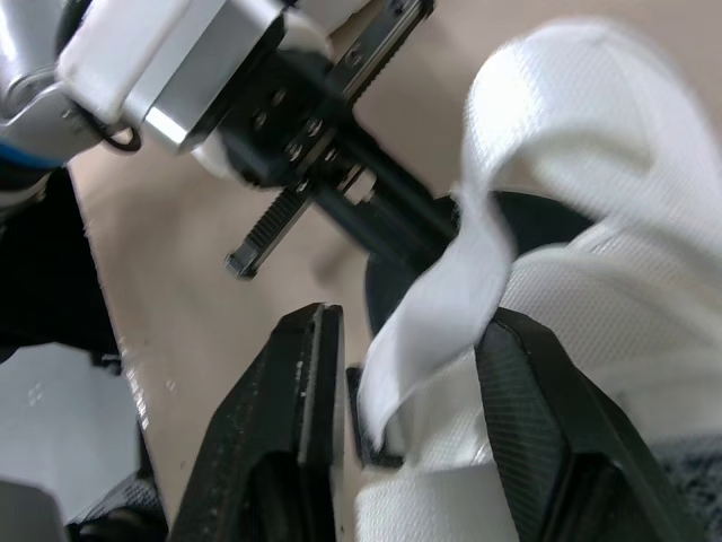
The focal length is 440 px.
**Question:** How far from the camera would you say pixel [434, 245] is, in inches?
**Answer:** 5.6 in or so.

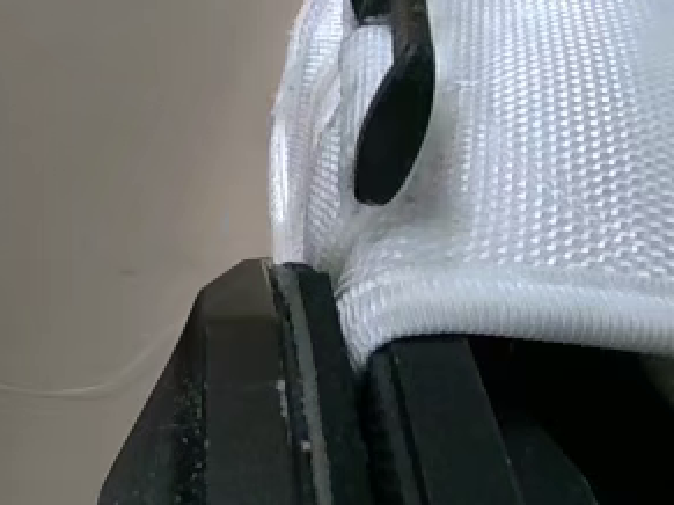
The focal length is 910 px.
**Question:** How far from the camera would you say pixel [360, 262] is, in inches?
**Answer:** 2.9 in or so.

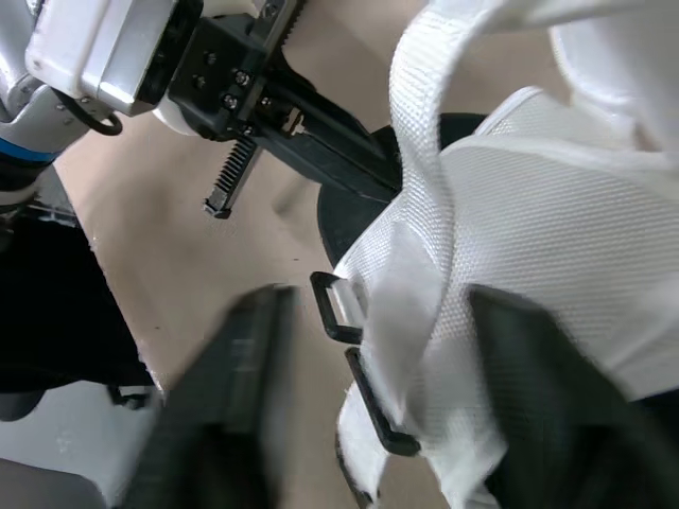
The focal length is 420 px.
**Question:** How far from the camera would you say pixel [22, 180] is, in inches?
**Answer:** 9.2 in or so.

